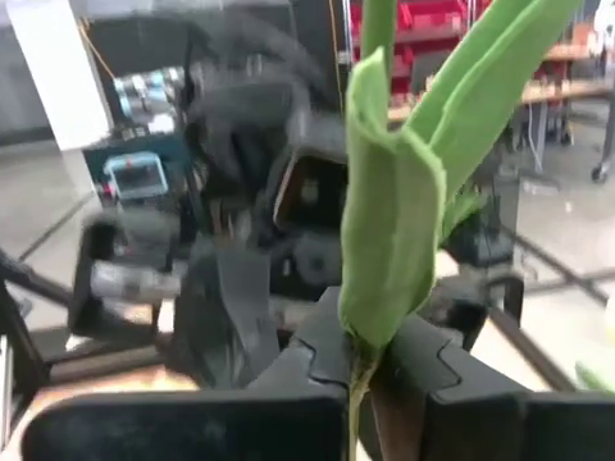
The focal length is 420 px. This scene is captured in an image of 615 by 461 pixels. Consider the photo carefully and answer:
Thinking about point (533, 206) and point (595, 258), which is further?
point (533, 206)

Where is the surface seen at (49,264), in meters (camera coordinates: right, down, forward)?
(-1.864, 0.246, 3.038)

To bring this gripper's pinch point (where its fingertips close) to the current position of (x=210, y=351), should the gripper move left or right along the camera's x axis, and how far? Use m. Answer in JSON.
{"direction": "left", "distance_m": 0.050}

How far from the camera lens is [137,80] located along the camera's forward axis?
97.75 inches

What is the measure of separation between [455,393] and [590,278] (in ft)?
8.336

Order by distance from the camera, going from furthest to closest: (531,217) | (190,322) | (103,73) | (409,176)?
(103,73) → (531,217) → (190,322) → (409,176)

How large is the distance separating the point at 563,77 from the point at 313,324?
13.332 ft

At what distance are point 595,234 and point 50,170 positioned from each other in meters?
5.816

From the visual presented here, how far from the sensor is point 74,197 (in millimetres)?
4349

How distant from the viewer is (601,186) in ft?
10.334

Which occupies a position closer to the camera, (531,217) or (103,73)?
(531,217)

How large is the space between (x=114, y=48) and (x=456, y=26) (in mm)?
3489

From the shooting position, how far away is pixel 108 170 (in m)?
2.536

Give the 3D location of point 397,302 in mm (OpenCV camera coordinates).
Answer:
(17, 13, 75)

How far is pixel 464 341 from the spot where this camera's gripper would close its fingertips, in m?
0.121

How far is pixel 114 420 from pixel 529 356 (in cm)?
64.5

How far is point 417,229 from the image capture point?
0.067 meters

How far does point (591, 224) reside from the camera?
2641mm

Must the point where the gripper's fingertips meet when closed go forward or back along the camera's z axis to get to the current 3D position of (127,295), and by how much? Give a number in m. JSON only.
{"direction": "forward", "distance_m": 0.059}

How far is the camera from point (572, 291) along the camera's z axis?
2.051m

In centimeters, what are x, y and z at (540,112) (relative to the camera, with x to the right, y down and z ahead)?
(199.6, -101.6, 347.0)

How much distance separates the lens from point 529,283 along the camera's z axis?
2.157 m

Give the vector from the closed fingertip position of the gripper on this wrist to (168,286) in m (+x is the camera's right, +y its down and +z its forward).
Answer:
(-0.071, 0.004, 0.061)

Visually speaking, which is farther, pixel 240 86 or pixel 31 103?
pixel 31 103

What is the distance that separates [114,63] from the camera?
14.363 feet

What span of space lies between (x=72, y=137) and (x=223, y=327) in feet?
18.519

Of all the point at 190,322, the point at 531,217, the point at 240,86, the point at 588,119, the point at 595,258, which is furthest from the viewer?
the point at 588,119
